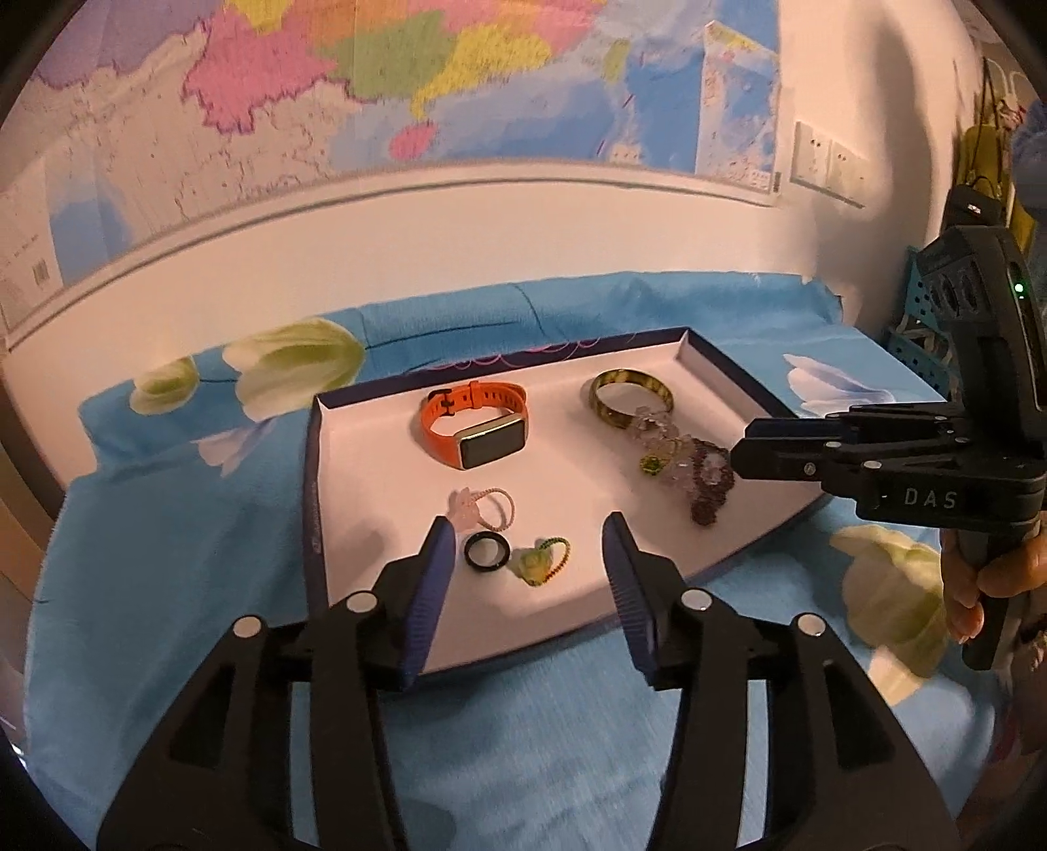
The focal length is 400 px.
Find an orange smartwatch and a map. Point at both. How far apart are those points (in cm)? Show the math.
Orange smartwatch: pixel (496, 438), depth ~ 22.8 cm
Map: pixel (671, 95), depth ~ 27.0 cm
Gap across the image ~ 35.4 cm
Depth gap = 27.0 - 22.8 = 4.2 cm
Straight-line distance = sqrt(gap across the image**2 + depth gap**2) = sqrt(35.4**2 + 4.2**2) = 35.6 cm
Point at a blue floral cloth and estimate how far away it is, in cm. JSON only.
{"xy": [205, 506], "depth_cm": 19.2}
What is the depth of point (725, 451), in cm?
24.2
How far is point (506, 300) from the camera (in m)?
0.335
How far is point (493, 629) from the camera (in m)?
0.160
